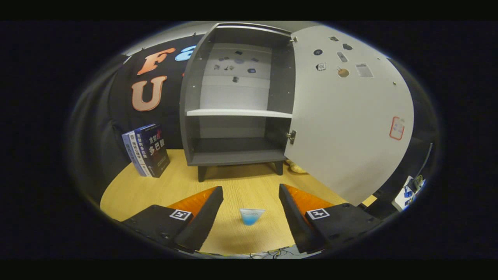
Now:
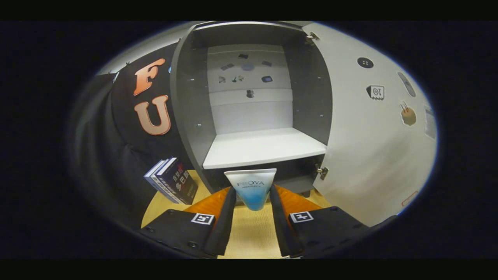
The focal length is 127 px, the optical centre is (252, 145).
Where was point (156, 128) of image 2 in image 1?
[144, 105]
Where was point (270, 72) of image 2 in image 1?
[255, 66]
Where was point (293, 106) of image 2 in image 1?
[269, 94]
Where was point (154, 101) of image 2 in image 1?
[153, 80]
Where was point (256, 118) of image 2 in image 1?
[237, 99]
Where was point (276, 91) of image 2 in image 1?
[257, 80]
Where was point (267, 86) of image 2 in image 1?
[250, 75]
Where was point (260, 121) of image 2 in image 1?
[240, 102]
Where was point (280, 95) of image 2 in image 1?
[260, 83]
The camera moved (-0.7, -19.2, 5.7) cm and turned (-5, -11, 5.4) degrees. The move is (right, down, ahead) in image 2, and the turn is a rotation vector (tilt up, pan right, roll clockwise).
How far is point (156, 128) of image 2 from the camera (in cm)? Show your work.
In image 1: (144, 105)
Lens distortion: too large to triangulate
Estimated depth ~ 65.0 cm
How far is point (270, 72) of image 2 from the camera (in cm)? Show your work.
In image 1: (255, 66)
Lens distortion: too large to triangulate
Estimated depth ~ 47.5 cm
